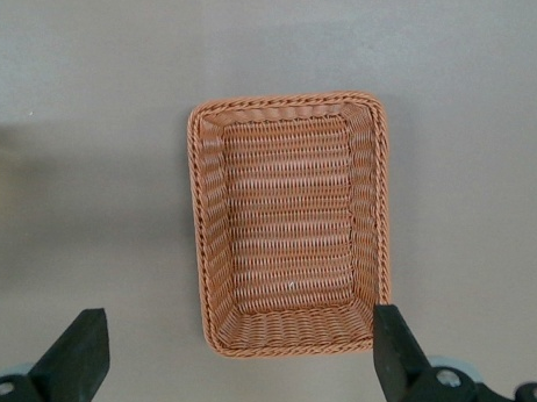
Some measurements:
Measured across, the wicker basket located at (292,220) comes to 10 inches.
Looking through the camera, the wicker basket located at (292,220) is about 24 inches away.
